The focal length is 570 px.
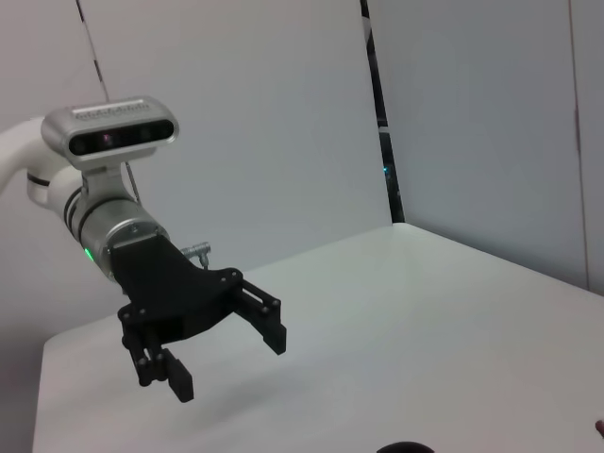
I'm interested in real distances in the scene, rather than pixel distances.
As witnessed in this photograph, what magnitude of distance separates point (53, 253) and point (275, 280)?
0.31 meters

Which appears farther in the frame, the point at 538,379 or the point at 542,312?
the point at 542,312

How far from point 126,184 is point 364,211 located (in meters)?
0.39

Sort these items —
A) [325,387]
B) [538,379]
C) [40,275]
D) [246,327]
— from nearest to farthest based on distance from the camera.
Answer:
[538,379], [325,387], [246,327], [40,275]

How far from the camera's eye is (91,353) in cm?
73.9

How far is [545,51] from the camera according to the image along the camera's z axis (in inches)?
24.05

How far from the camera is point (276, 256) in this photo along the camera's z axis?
3.063 ft

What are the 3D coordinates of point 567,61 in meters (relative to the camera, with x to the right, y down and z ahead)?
(0.265, -0.170, 0.589)

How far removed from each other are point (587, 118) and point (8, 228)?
712 mm

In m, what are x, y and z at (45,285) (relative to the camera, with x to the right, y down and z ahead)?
(-0.364, 0.080, 0.799)

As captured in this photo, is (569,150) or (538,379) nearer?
(538,379)

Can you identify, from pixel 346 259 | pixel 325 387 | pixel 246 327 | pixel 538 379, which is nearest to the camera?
pixel 538 379

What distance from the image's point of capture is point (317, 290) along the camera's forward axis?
79.1 cm

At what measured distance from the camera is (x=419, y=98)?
0.85m

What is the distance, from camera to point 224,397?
58.1 centimetres

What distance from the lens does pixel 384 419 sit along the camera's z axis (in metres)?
0.50

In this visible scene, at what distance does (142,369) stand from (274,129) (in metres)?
0.53

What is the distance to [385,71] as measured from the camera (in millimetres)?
913

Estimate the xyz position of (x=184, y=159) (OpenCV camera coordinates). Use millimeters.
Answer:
(-181, -99, 835)

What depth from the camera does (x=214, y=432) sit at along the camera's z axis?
53.0cm

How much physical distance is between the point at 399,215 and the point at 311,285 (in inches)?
11.41

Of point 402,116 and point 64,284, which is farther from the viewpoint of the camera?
point 402,116

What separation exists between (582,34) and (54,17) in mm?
615
